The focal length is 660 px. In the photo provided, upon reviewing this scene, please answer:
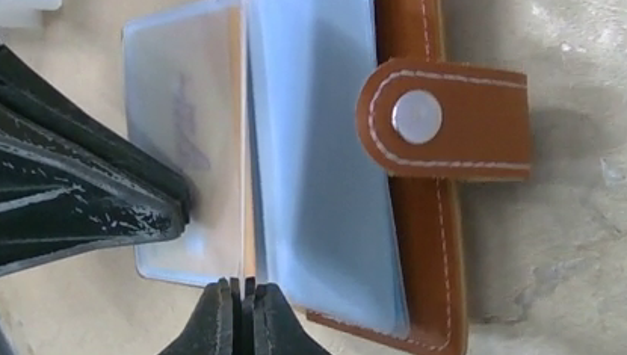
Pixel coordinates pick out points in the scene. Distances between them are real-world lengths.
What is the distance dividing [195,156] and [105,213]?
1.31 inches

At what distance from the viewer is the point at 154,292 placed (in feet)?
0.894

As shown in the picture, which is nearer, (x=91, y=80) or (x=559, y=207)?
(x=559, y=207)

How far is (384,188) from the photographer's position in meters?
0.159

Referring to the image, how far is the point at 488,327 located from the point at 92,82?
0.697 feet

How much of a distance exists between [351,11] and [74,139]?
0.094 metres

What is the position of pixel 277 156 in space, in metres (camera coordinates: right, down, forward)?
(-0.011, -0.006, 0.190)

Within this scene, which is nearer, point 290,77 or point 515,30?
point 515,30

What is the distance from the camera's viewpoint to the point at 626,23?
0.137 meters

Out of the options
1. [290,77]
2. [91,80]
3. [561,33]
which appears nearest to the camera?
[561,33]

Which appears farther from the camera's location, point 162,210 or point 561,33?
point 162,210

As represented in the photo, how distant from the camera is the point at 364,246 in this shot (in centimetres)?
16.6

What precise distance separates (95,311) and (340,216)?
7.40 inches

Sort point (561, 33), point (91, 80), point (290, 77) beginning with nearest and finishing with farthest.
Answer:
1. point (561, 33)
2. point (290, 77)
3. point (91, 80)

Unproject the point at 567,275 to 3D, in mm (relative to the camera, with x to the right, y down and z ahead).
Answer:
(55, 21, 150)

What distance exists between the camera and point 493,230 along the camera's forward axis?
16.2 cm

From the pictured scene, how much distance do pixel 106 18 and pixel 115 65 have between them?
0.023m

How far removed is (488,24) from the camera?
0.158 meters

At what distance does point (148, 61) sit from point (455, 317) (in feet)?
0.437

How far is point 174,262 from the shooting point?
0.218 m

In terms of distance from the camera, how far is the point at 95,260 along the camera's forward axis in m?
0.309

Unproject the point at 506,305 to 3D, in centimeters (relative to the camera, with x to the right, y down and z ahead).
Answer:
(4.5, 3.0, 16.1)

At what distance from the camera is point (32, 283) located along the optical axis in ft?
1.200
